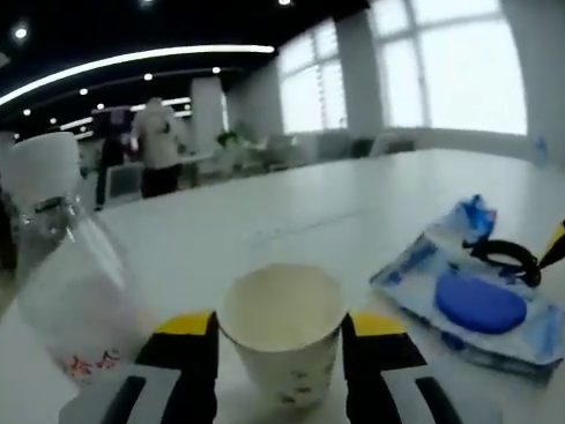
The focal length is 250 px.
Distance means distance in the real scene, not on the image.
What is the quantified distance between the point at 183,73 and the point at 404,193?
17.562 feet

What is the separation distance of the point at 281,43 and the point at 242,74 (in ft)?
6.220

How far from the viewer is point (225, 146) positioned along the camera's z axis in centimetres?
325.0

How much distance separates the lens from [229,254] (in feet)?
1.130

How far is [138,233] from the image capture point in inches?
18.29

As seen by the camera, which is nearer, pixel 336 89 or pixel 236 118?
pixel 336 89

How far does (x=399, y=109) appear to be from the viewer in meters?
2.378

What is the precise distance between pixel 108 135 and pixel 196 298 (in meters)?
3.081

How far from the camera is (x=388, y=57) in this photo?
2.223m

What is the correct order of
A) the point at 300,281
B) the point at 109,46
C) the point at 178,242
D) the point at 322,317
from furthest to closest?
the point at 109,46, the point at 178,242, the point at 300,281, the point at 322,317

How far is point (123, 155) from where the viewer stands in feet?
6.249

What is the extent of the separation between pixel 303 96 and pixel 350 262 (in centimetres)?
406.9

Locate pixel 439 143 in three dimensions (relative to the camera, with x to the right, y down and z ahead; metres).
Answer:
(1.594, -0.682, 2.050)

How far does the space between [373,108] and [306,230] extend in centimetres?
283.0

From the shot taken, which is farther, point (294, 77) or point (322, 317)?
point (294, 77)

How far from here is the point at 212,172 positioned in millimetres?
2721

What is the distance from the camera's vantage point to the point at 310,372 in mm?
96

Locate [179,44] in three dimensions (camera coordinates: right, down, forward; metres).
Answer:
(-1.781, -2.921, 3.276)

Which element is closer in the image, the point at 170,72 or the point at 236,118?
the point at 170,72

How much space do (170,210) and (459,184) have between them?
833mm

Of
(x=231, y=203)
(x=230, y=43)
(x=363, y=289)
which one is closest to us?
(x=363, y=289)

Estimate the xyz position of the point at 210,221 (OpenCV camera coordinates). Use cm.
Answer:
(-15.0, 1.9, 50.1)

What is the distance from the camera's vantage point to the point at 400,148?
250.2 centimetres
